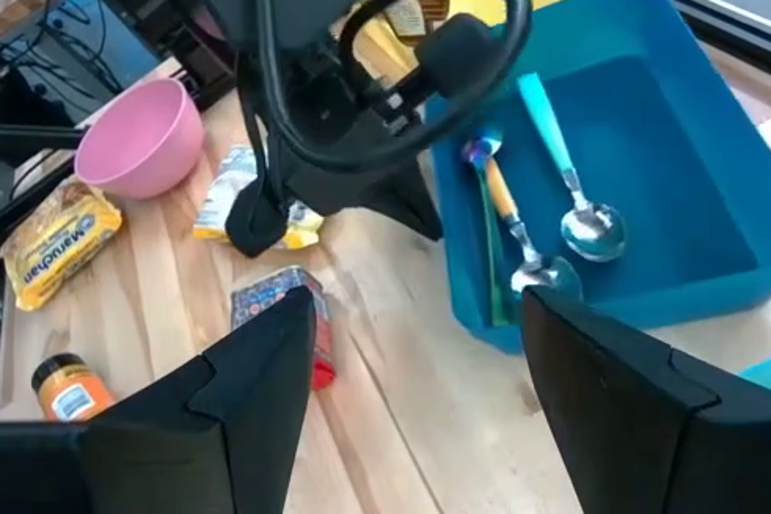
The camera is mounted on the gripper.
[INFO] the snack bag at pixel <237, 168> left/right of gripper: left
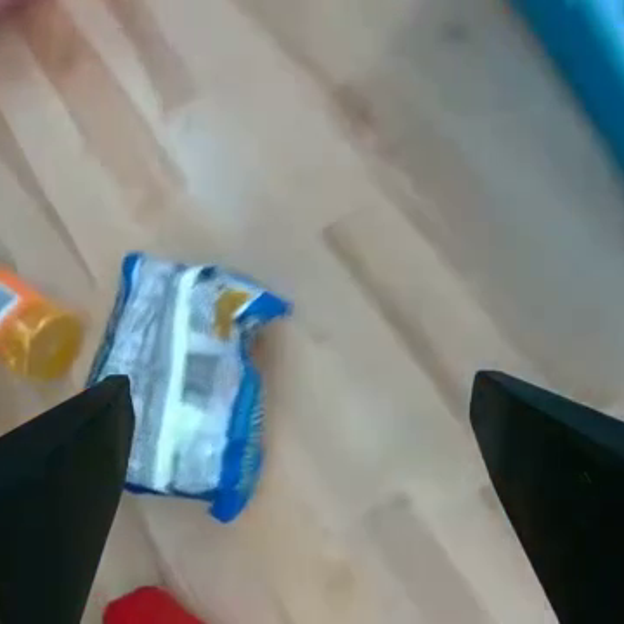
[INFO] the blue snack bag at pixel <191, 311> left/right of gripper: left
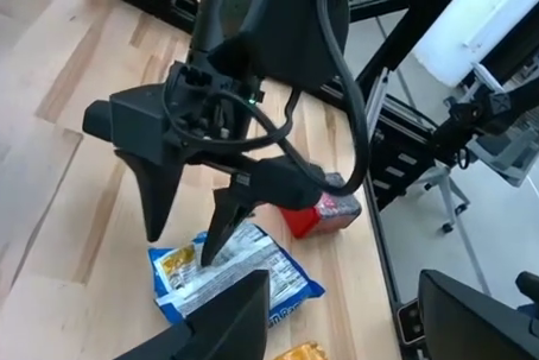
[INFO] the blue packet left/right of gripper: left
